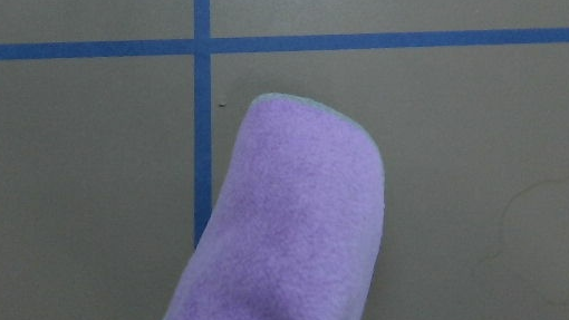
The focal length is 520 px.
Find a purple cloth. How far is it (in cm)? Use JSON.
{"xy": [269, 265], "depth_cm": 21.3}
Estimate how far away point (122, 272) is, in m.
0.28
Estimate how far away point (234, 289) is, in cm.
21.1
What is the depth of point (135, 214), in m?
0.29
